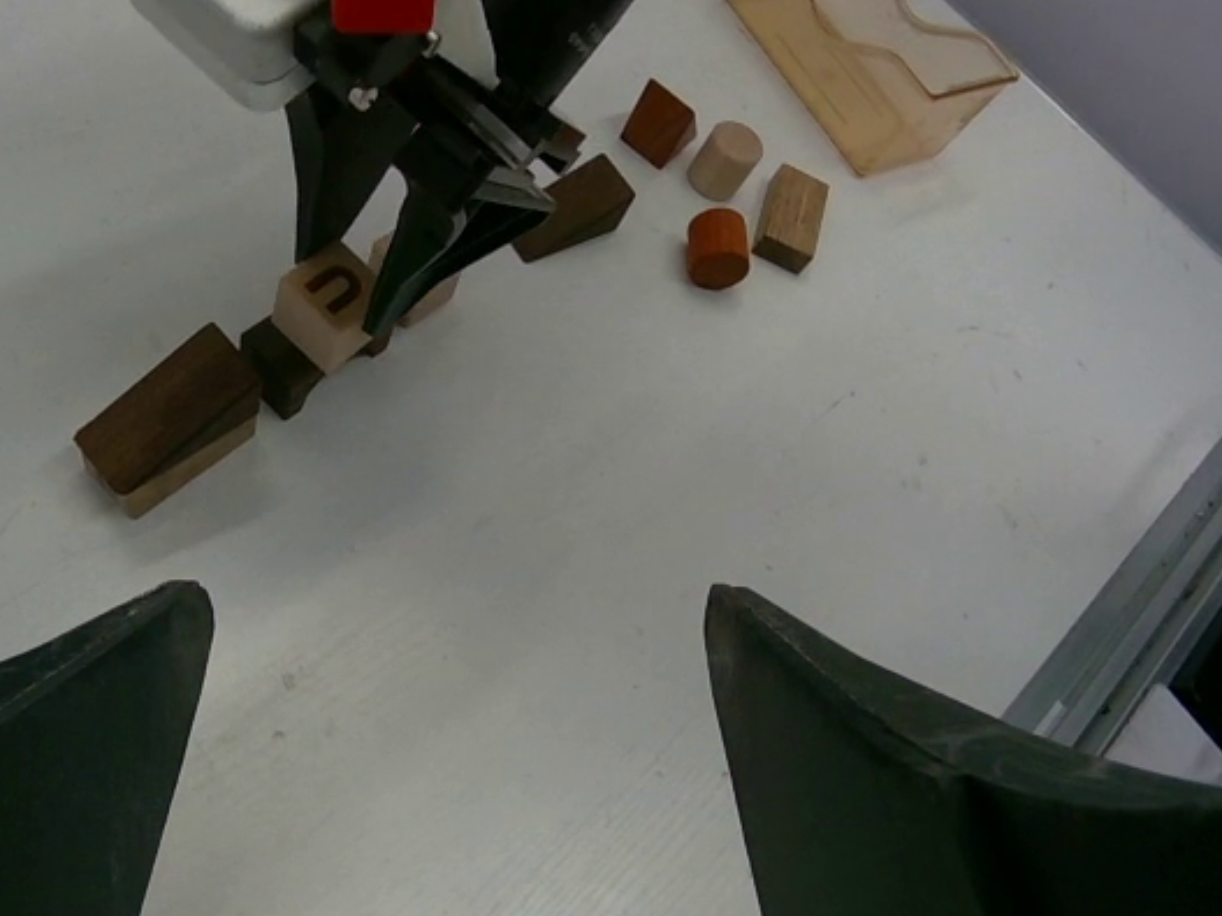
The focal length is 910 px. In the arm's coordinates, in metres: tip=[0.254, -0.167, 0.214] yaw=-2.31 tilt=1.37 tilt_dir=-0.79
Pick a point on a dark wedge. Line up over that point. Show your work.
Dark wedge: pixel (578, 205)
Where the gripper would land: (323, 799)
Gap right in the image ≈ 0.096 m
Gap up in the image ≈ 0.280 m
Image right, in the arm's axes = (cos(yaw), sin(yaw)) = (cos(-2.31), sin(-2.31)) = (-0.674, -0.739)
Image up, in the arm's axes = (-sin(yaw), cos(yaw)) = (0.739, -0.674)
Move = gap right × image right + gap up × image up = 0.096 × (-0.674, -0.739) + 0.280 × (0.739, -0.674) = (0.142, -0.260) m
Target = tip + move = (0.254, -0.167) + (0.142, -0.260) = (0.396, -0.427) m
Length of the move = √(0.142² + (-0.260)²) = 0.296 m
Lined up to begin with (within 0.02 m)? 0.296 ≥ 0.02, so no
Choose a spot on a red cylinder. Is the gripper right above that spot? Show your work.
Red cylinder: pixel (715, 244)
Where the gripper would land: (323, 799)
Gap right in the image ≈ 0.165 m
Gap up in the image ≈ 0.266 m
Image right, in the arm's axes = (cos(yaw), sin(yaw)) = (cos(-2.31), sin(-2.31)) = (-0.674, -0.739)
Image up, in the arm's axes = (-sin(yaw), cos(yaw)) = (0.739, -0.674)
Move = gap right × image right + gap up × image up = 0.165 × (-0.674, -0.739) + 0.266 × (0.739, -0.674) = (0.085, -0.301) m
Target = tip + move = (0.254, -0.167) + (0.085, -0.301) = (0.339, -0.468) m
Length of the move = √(0.085² + (-0.301)²) = 0.313 m
Lined up (within 0.02 m)? 0.313 ≥ 0.02, so no
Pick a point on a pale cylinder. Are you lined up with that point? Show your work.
Pale cylinder: pixel (724, 158)
Where the gripper would land: (323, 799)
Gap right in the image ≈ 0.176 m
Gap up in the image ≈ 0.324 m
Image right, in the arm's axes = (cos(yaw), sin(yaw)) = (cos(-2.31), sin(-2.31)) = (-0.674, -0.739)
Image up, in the arm's axes = (-sin(yaw), cos(yaw)) = (0.739, -0.674)
Move = gap right × image right + gap up × image up = 0.176 × (-0.674, -0.739) + 0.324 × (0.739, -0.674) = (0.121, -0.348) m
Target = tip + move = (0.254, -0.167) + (0.121, -0.348) = (0.375, -0.515) m
Length of the move = √(0.121² + (-0.348)²) = 0.368 m
Lined up (within 0.02 m)? 0.368 ≥ 0.02, so no
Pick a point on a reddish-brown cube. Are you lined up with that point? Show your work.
Reddish-brown cube: pixel (659, 121)
Where the gripper would land: (323, 799)
Gap right in the image ≈ 0.141 m
Gap up in the image ≈ 0.344 m
Image right, in the arm's axes = (cos(yaw), sin(yaw)) = (cos(-2.31), sin(-2.31)) = (-0.674, -0.739)
Image up, in the arm's axes = (-sin(yaw), cos(yaw)) = (0.739, -0.674)
Move = gap right × image right + gap up × image up = 0.141 × (-0.674, -0.739) + 0.344 × (0.739, -0.674) = (0.159, -0.336) m
Target = tip + move = (0.254, -0.167) + (0.159, -0.336) = (0.413, -0.503) m
Length of the move = √(0.159² + (-0.336)²) = 0.372 m
Lined up (within 0.02 m)? 0.372 ≥ 0.02, so no
